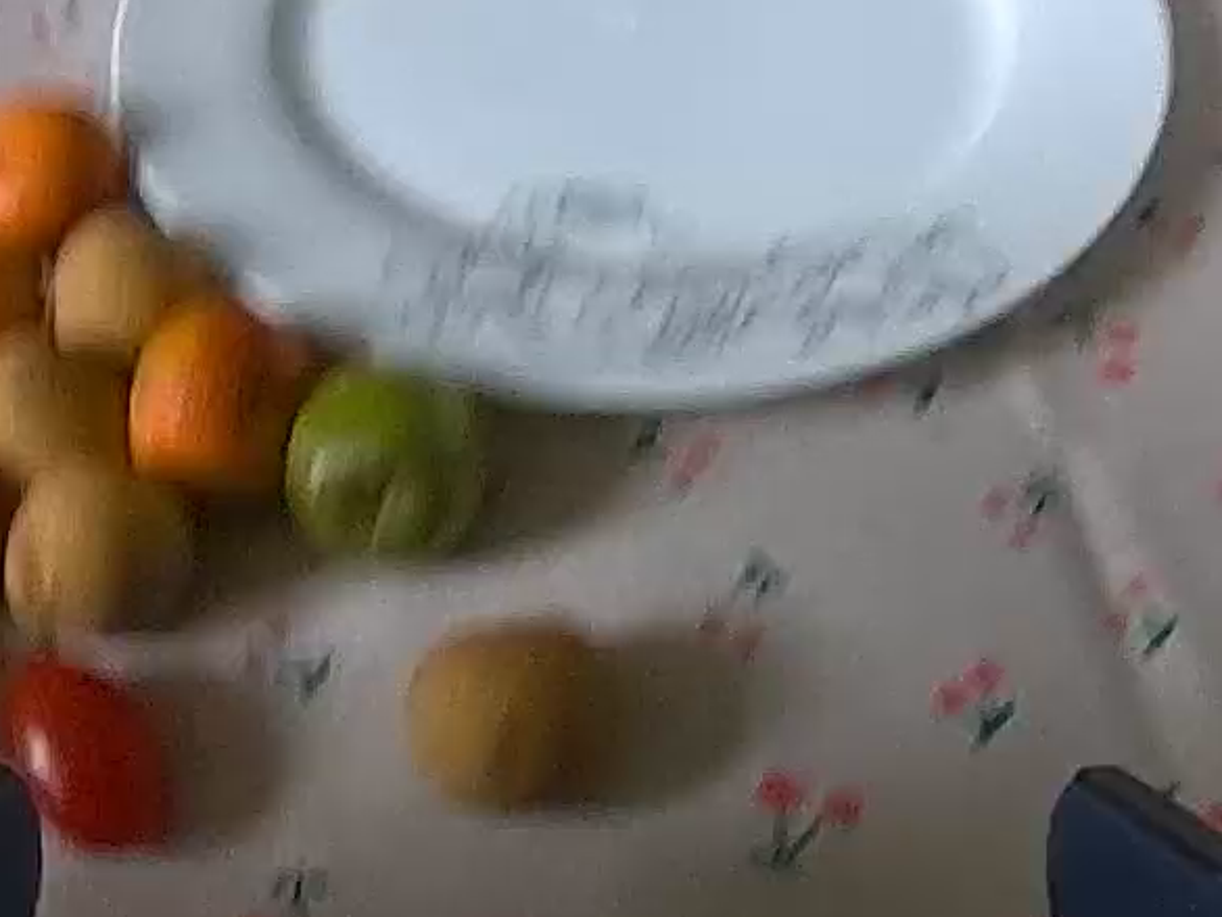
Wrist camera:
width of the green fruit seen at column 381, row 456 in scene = 2.8 cm.
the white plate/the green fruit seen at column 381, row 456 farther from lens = The white plate.
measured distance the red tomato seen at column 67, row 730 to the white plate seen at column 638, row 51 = 16.8 cm.
